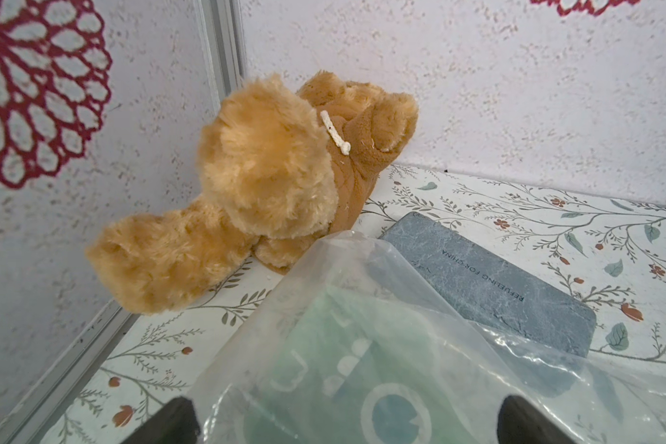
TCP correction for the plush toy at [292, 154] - 2.7 cm left, then 5.2 cm up
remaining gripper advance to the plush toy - 7.7 cm
